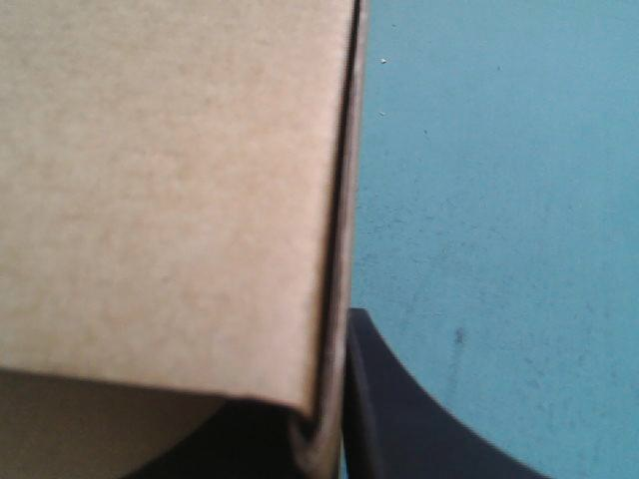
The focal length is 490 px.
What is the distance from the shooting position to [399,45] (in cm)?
39.4

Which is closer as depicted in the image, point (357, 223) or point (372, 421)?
point (372, 421)

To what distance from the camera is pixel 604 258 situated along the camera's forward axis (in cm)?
31.3

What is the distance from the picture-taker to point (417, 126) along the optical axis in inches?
14.02

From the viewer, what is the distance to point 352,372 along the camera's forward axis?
0.305ft

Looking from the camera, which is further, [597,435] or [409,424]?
[597,435]

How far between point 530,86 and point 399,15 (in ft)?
0.39

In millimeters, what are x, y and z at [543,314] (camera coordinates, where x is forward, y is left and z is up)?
(294, -133, -58)

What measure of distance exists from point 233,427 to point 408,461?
27 mm

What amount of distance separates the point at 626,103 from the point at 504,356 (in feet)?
0.75

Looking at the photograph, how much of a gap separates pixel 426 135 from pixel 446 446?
12.03 inches

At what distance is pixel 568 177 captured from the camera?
0.34 metres

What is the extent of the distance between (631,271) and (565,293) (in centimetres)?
4.8

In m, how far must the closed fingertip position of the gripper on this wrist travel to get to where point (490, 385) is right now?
0.19

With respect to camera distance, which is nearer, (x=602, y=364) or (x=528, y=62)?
(x=602, y=364)

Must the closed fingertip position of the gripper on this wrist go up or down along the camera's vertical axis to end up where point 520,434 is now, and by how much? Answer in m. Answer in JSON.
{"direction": "down", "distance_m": 0.083}

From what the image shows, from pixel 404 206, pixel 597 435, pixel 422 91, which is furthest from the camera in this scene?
pixel 422 91

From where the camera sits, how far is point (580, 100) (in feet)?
1.23

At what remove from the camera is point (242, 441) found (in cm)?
6.8

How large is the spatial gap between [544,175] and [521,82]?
84mm

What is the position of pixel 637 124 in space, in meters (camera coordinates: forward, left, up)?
(0.366, -0.234, 0.068)

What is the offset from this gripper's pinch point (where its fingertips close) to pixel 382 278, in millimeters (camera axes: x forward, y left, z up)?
(177, -38, -6)

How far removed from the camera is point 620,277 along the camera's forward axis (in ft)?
1.01

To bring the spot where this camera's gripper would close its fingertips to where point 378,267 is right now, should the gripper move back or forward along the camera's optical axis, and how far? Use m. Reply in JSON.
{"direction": "forward", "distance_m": 0.180}

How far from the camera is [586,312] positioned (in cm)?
29.6

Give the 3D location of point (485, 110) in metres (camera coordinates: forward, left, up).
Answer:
(0.366, -0.123, 0.078)

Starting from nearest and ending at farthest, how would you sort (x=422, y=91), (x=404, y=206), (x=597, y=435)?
(x=597, y=435) < (x=404, y=206) < (x=422, y=91)
